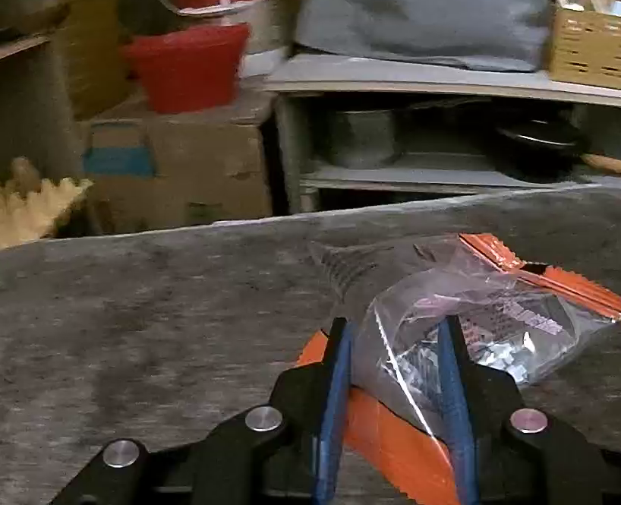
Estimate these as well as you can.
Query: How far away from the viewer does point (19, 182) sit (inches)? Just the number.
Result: 26.7
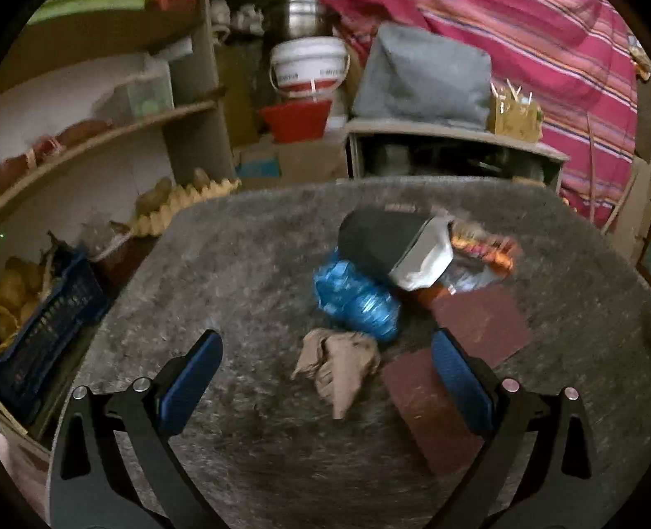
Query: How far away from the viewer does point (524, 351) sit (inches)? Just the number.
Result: 5.5
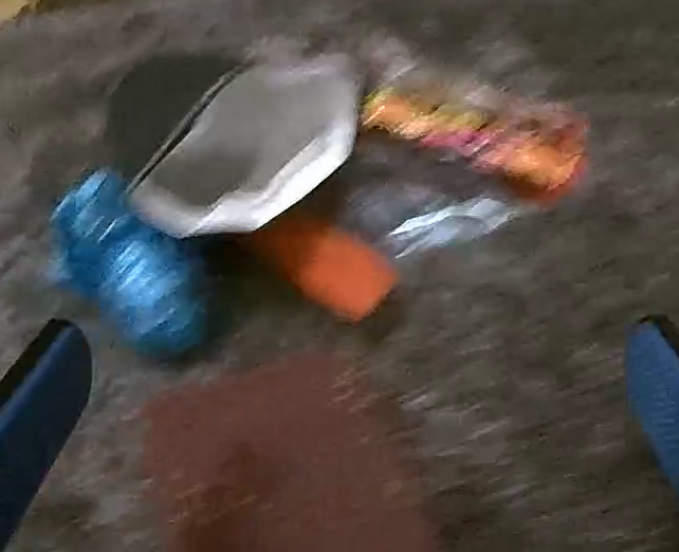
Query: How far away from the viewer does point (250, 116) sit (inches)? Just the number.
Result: 7.1
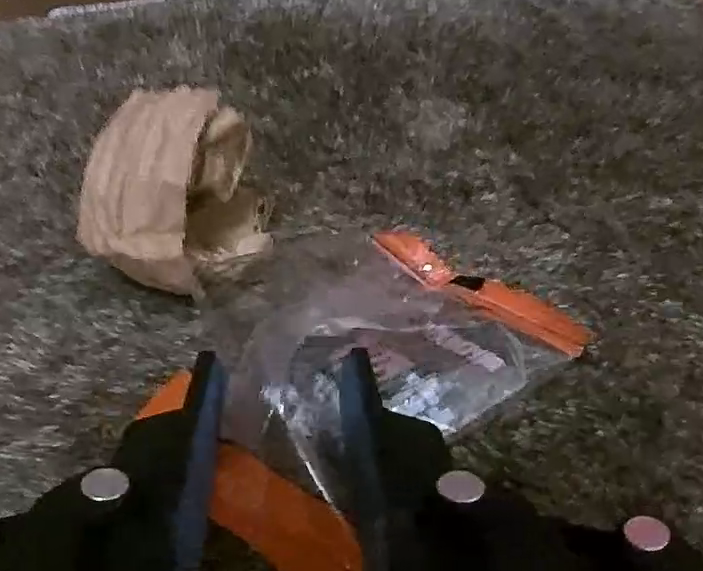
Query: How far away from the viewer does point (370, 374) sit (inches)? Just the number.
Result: 4.5
